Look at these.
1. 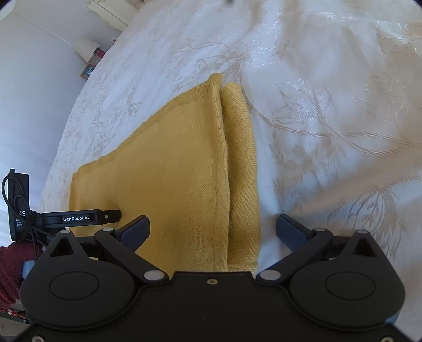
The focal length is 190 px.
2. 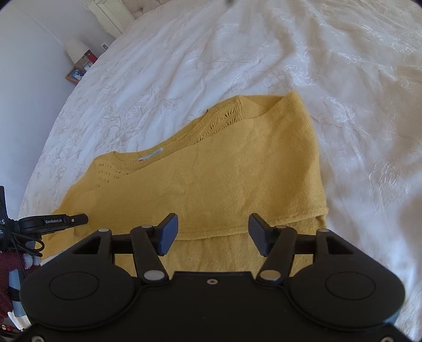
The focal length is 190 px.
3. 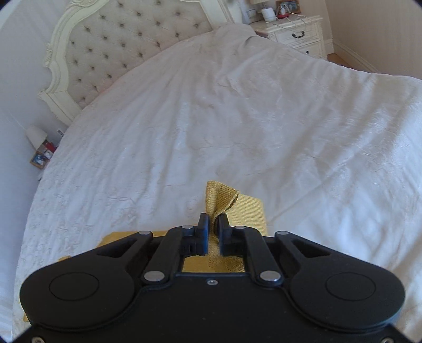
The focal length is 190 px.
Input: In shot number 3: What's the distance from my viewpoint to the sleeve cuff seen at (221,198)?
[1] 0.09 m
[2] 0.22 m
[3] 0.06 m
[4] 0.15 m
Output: 4
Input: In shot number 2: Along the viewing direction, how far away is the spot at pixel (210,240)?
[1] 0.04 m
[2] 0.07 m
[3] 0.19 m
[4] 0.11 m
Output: 3
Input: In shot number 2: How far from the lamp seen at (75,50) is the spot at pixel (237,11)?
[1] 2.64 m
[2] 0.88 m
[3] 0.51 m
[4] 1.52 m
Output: 4
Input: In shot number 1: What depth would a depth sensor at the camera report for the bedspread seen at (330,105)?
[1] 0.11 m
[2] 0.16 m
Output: 1
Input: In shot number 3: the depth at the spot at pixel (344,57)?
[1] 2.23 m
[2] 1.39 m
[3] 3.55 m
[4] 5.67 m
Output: 2
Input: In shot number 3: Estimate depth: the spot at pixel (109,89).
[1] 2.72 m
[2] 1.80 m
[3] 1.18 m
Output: 3
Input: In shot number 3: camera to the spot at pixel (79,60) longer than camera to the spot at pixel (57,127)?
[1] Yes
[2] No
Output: 2
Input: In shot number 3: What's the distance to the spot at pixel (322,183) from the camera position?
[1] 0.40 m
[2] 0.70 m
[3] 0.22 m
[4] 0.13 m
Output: 3
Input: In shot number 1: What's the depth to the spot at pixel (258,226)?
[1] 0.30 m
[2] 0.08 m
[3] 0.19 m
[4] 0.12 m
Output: 4
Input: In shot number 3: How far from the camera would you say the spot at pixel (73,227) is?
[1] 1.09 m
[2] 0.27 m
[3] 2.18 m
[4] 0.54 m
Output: 4
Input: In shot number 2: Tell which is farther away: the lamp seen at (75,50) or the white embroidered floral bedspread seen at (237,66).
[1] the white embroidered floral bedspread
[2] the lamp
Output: 2
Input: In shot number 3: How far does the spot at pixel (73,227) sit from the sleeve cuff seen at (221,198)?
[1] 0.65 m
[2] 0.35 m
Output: 1
